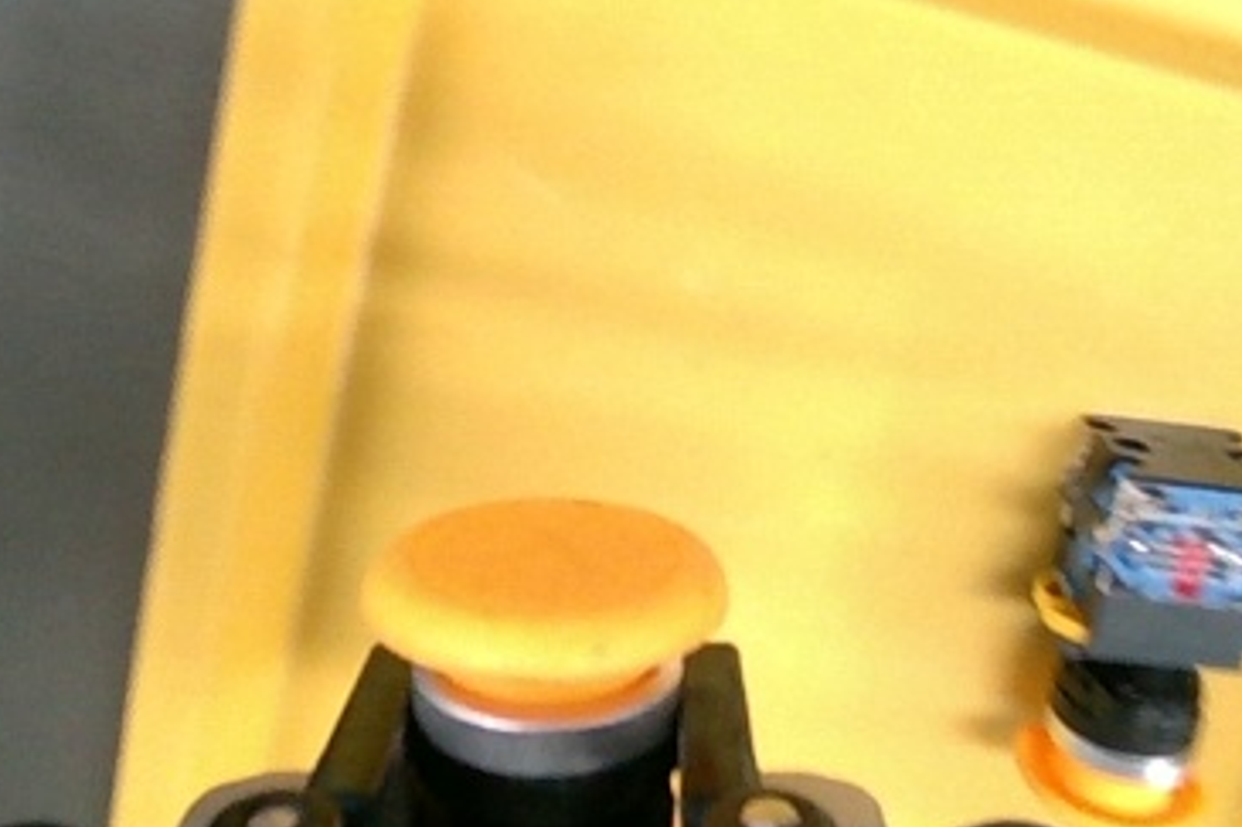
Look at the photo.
> In terms of depth, which comes first from the camera: the yellow-orange cap at (539, 607) or the yellow tray at (733, 168)?
the yellow-orange cap
> What's the yellow-orange cap at (539, 607)'s width?
around 3.9 cm
